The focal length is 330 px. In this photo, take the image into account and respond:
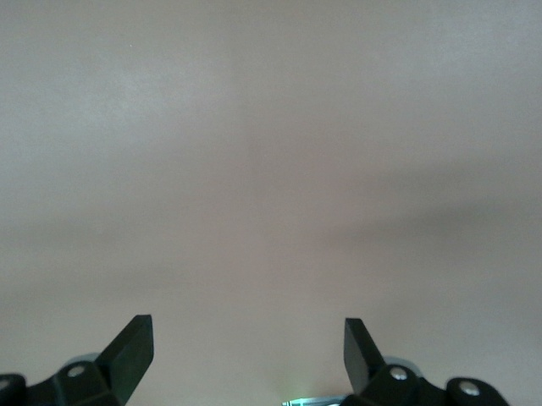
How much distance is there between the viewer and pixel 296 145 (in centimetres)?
52.1

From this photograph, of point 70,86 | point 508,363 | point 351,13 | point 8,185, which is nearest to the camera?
point 351,13

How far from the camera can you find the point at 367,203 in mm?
541

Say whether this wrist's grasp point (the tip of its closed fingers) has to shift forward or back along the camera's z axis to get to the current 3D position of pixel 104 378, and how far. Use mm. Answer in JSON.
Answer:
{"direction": "back", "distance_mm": 52}

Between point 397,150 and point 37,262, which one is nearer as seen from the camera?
point 397,150

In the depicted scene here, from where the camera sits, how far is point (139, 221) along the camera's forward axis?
55.7cm

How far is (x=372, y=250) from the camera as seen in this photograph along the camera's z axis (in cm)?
56.0

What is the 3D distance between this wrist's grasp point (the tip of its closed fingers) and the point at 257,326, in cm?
46.9

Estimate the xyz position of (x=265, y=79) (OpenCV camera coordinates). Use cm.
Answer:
(-1.2, -18.9, 49.7)

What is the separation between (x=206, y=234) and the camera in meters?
0.560

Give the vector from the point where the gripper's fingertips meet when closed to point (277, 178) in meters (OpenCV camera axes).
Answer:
(0.018, -0.101, 0.371)

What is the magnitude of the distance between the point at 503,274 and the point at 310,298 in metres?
0.338

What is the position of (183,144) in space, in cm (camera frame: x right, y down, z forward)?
(-14.3, -9.6, 52.3)

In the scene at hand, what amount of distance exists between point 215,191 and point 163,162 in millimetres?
95

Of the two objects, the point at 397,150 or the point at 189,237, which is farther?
the point at 189,237

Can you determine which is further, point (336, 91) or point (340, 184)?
point (340, 184)

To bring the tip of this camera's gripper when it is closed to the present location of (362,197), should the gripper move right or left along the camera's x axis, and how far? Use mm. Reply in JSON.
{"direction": "right", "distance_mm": 157}

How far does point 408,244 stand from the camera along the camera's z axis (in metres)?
0.556

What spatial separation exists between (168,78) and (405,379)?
0.510m

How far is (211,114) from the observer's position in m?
0.511

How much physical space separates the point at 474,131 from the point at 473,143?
18mm

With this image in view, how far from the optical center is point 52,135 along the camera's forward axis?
523 mm

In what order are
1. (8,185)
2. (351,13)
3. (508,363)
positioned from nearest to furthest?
1. (351,13)
2. (8,185)
3. (508,363)

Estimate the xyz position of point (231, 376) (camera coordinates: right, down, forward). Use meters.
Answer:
(-0.080, 0.334, 0.630)

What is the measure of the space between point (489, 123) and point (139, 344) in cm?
56.8

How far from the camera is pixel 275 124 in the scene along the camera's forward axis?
1.684ft

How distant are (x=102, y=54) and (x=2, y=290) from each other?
1.520ft
